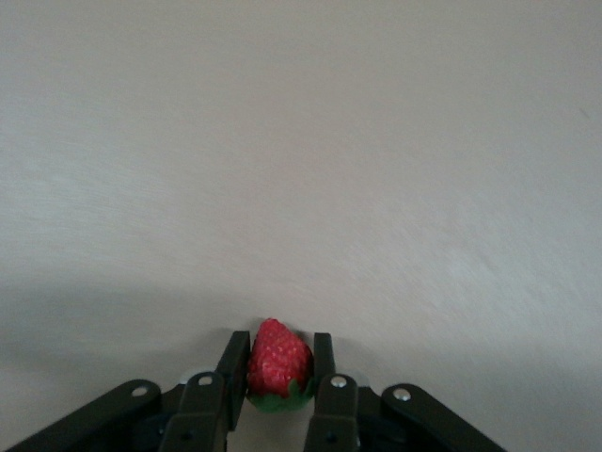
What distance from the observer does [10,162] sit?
176 millimetres

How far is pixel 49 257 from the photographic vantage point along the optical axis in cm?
17.0

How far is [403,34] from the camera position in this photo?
197mm

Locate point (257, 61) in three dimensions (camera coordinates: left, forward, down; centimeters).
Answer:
(2.4, 19.0, -8.8)

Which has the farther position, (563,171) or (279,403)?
(563,171)

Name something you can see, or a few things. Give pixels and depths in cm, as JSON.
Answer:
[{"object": "strawberry", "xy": [278, 376], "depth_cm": 13.9}]

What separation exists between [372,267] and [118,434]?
0.121 m

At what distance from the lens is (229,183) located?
0.180 meters

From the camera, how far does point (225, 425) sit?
0.116 metres

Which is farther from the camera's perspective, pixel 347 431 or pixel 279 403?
pixel 279 403

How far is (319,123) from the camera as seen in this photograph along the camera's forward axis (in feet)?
0.613

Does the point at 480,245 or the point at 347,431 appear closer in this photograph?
the point at 347,431

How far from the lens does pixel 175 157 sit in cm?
18.0

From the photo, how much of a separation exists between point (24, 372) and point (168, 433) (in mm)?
119

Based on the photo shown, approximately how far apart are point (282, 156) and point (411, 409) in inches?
4.94

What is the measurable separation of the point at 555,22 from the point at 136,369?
284mm

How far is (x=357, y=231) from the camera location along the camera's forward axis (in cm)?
17.9

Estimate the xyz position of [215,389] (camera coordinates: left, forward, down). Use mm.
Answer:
(28, 114, 50)
